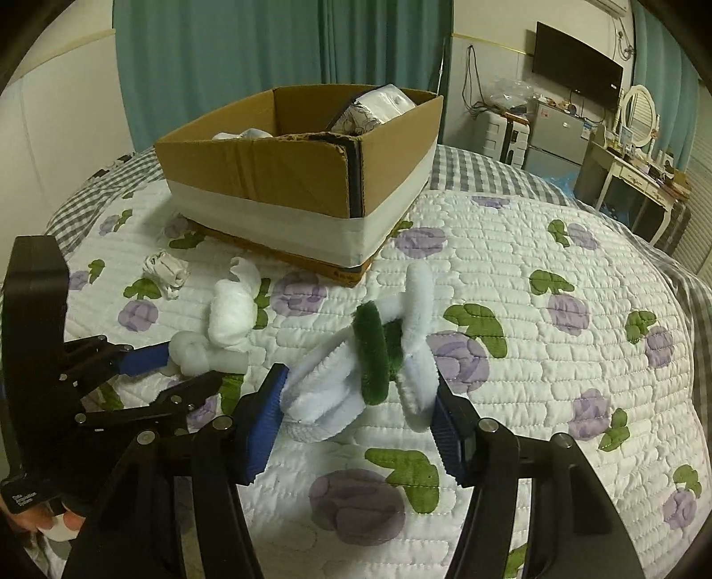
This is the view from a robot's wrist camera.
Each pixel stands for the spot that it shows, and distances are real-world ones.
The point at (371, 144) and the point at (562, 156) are 1.772m apart.
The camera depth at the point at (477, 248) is 0.222m.
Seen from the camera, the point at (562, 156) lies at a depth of 1.132m.
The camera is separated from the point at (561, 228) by 0.233m.
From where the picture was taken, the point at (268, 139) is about 0.129m away.
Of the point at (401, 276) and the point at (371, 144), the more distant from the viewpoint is the point at (401, 276).
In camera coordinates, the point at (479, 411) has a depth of 0.140m.
